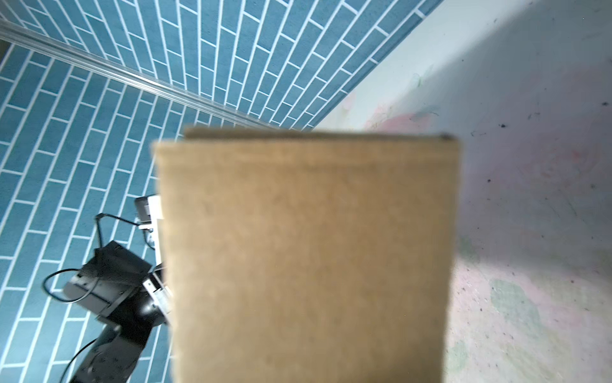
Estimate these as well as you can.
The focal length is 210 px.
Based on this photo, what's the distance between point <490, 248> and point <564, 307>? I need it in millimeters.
67
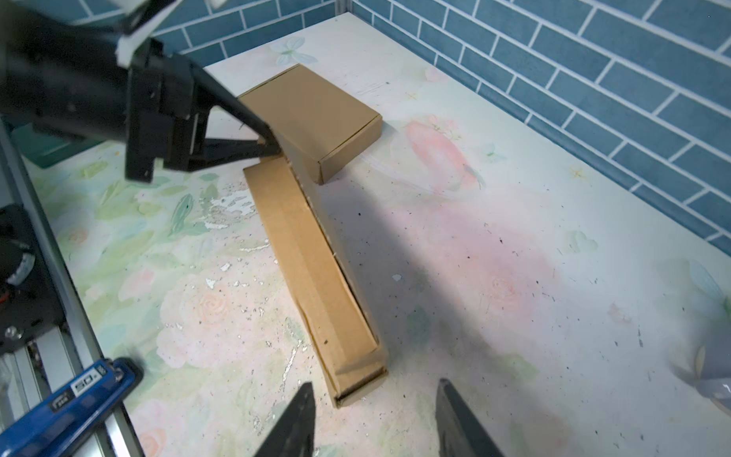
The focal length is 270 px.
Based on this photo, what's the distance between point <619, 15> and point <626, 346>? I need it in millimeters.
426
